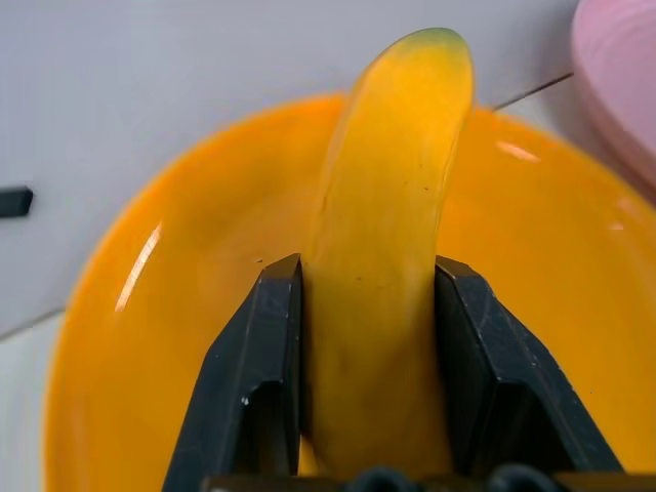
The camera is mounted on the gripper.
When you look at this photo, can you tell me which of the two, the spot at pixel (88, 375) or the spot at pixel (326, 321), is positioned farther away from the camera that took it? spot at pixel (88, 375)
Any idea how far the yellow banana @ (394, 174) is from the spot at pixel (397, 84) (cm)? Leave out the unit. 2.4
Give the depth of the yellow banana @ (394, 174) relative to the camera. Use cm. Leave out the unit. 8.2
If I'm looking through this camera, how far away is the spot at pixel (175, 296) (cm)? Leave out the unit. 14.4
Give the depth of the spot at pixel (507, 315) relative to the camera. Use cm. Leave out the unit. 7.0
